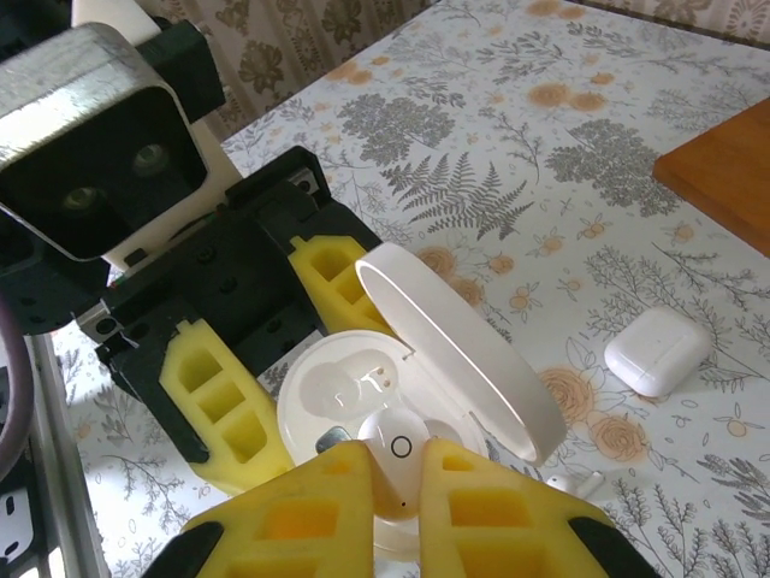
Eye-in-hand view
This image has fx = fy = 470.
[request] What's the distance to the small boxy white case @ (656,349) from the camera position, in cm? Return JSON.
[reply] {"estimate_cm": 28.7}
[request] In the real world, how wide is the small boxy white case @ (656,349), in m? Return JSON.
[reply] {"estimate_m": 0.058}
